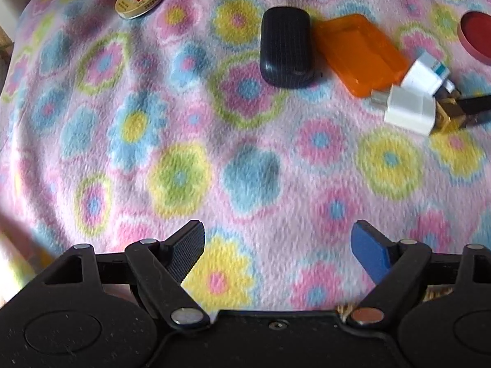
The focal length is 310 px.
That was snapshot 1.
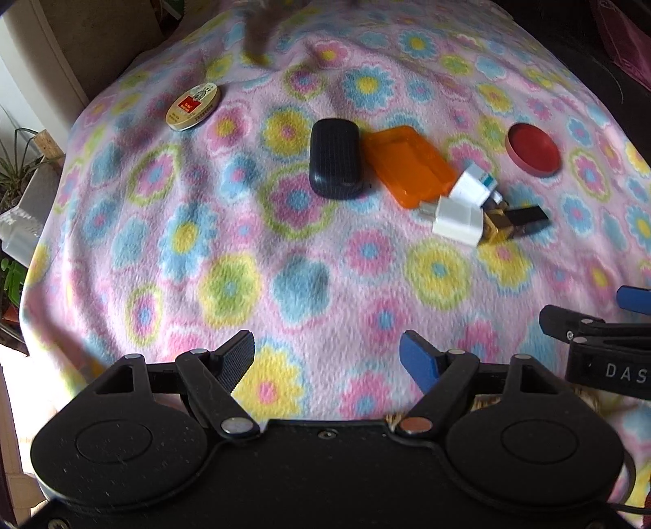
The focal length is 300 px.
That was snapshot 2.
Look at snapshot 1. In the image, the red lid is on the right.
